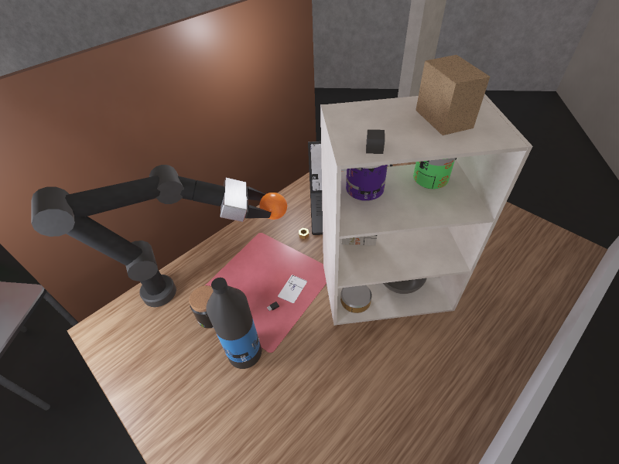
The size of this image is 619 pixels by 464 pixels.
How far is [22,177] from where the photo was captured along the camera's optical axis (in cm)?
105.0

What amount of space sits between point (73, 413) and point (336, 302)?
1638 millimetres

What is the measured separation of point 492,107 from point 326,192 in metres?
0.37

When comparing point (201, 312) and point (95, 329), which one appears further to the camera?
point (95, 329)

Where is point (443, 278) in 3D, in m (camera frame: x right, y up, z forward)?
(0.381, -0.131, 1.053)

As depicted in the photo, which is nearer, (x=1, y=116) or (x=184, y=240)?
(x=1, y=116)

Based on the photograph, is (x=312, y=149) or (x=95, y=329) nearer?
(x=95, y=329)

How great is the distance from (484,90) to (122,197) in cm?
79.1

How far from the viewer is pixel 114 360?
96.5 cm

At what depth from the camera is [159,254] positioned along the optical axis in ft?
5.12

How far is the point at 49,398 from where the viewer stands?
1838 mm

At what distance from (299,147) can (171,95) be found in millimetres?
744

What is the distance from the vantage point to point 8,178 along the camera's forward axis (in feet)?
3.37

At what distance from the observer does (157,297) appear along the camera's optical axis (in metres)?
1.05

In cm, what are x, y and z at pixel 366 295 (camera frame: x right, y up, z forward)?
(15.6, -17.3, 101.9)

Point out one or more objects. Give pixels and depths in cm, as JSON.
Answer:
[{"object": "block", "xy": [375, 141], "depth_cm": 61.6}, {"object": "can", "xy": [356, 298], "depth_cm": 101.1}, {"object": "box", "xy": [451, 93], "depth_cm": 60.8}, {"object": "bottle", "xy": [234, 324], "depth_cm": 77.6}]

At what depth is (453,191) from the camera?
822mm

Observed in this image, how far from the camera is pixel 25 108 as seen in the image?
0.97 metres
